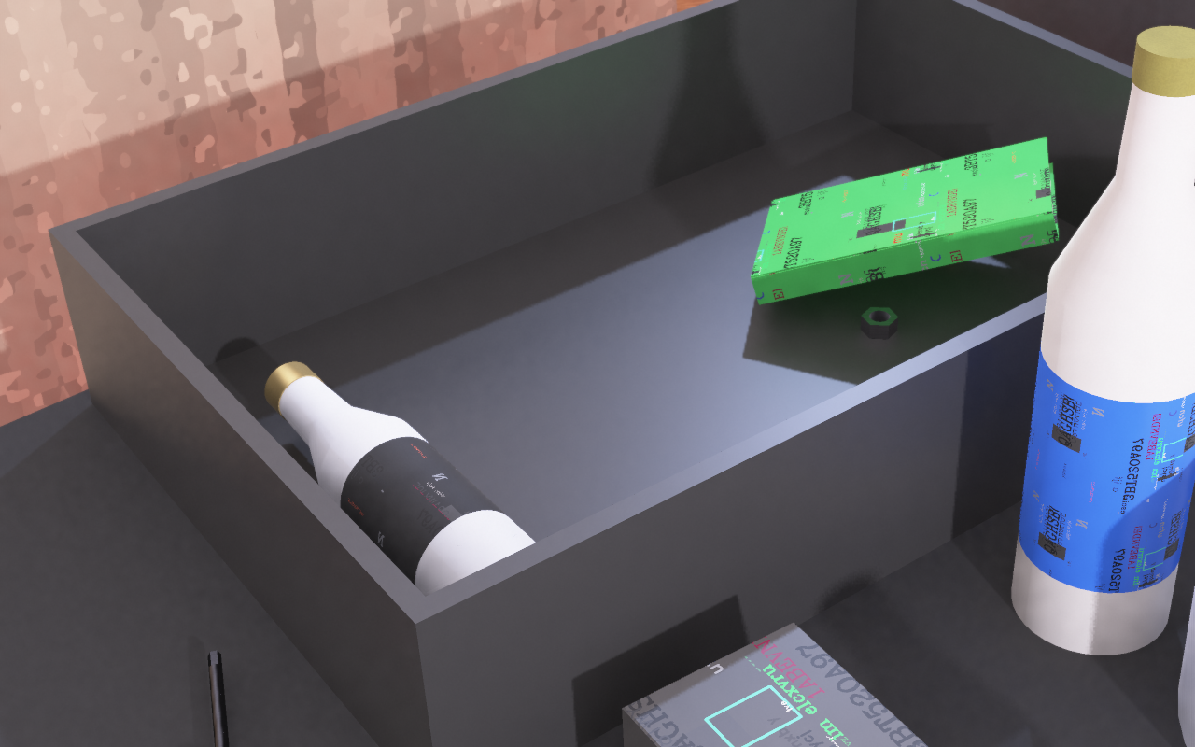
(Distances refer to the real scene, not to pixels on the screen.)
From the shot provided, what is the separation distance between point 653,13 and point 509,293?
44.2 cm

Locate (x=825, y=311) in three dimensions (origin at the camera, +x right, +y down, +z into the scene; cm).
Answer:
(14.0, -3.8, 110.9)

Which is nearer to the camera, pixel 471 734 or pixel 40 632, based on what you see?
pixel 471 734

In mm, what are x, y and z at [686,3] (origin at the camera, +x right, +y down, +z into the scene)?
(169, -702, 3419)

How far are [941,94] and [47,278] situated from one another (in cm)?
62.8

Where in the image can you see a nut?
[878,323]

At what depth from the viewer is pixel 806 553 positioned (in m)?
0.865

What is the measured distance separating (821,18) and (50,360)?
1.945ft

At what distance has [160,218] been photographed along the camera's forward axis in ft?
3.360

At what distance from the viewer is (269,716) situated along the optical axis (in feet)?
2.802

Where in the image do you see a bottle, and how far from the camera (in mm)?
(395, 485), 896 mm

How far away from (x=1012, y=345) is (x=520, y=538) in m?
0.259

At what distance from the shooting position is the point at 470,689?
76.6cm

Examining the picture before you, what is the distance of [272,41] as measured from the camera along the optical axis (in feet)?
4.175

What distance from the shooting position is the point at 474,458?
3.296 ft

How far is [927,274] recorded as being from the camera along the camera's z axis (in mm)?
1138

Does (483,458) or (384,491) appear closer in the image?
(384,491)

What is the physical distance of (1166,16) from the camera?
4.132 ft

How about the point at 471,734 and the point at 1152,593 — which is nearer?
the point at 471,734
